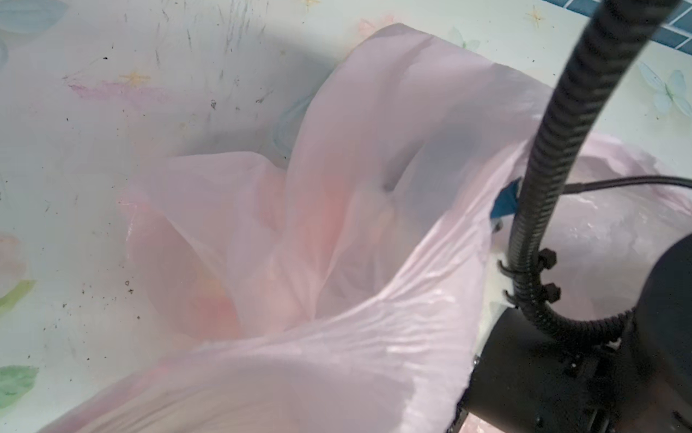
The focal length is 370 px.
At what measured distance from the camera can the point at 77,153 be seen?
0.980 feet

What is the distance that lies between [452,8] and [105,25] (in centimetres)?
39.0

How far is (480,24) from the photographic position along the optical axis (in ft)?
1.681

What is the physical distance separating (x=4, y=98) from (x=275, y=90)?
0.695ft

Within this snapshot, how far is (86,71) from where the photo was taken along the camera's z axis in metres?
0.326

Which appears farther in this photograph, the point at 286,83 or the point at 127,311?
the point at 286,83

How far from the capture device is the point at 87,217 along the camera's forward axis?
284 millimetres

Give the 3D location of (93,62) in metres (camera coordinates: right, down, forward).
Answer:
(-0.213, -0.118, 0.330)

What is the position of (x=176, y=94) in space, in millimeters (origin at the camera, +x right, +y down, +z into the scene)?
(-151, -97, 343)

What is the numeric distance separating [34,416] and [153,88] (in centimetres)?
25.4

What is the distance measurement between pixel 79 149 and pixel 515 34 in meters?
0.525

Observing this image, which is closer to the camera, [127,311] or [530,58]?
[127,311]

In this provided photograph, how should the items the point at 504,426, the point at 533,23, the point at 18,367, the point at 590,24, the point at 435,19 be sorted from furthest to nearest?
1. the point at 533,23
2. the point at 435,19
3. the point at 18,367
4. the point at 504,426
5. the point at 590,24

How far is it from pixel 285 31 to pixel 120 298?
289mm

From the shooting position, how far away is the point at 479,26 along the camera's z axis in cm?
51.0

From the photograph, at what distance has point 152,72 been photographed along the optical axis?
0.343 m

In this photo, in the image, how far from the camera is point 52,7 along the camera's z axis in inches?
13.30

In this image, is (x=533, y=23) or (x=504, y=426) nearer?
(x=504, y=426)

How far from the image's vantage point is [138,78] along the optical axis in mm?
338

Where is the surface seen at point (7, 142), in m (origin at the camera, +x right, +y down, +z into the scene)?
(-0.255, -0.050, 0.287)

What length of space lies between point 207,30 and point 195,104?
0.079 meters

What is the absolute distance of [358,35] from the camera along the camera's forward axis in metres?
0.436

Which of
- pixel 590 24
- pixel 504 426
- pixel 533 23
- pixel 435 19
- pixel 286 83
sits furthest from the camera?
pixel 533 23
